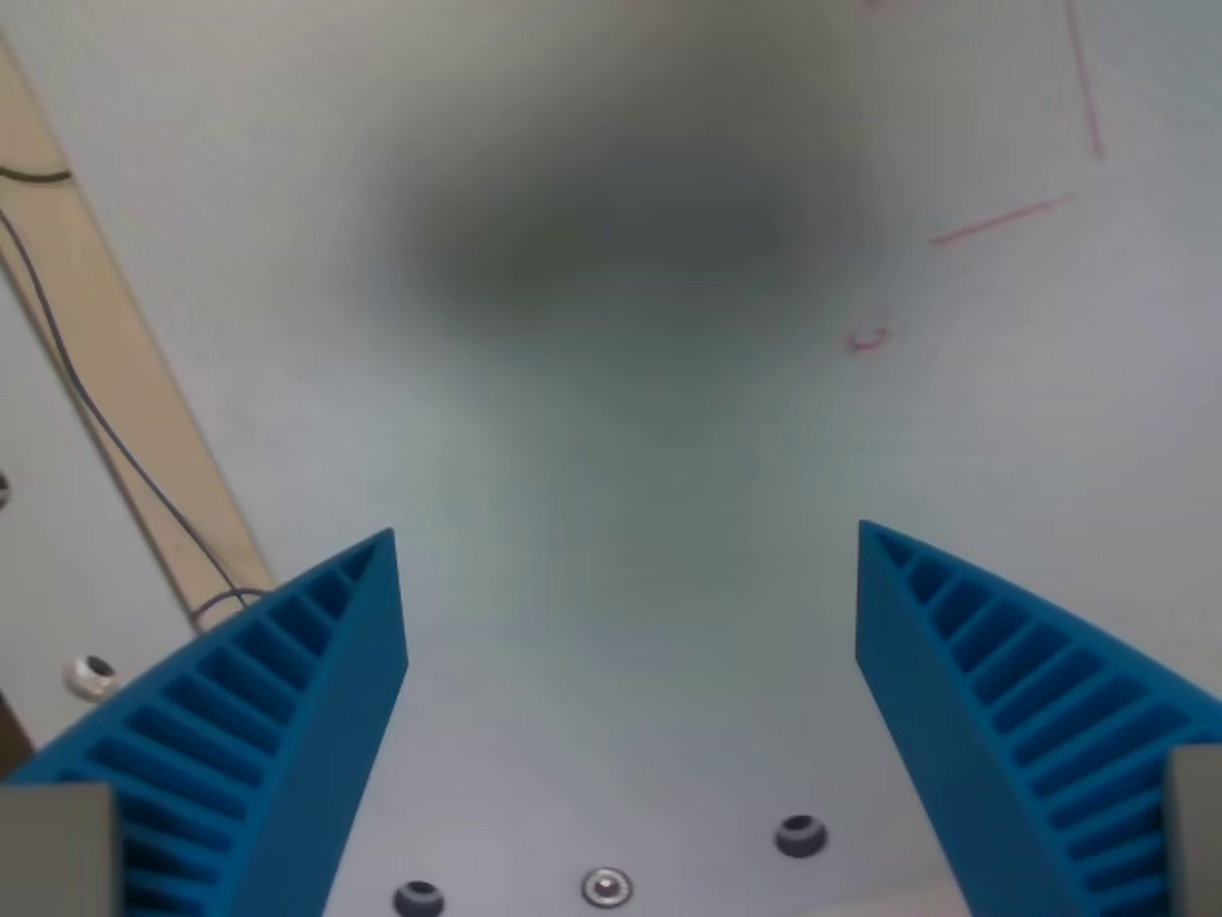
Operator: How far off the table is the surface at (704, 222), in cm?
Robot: about 0.0 cm
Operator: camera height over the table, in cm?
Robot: about 32.4 cm
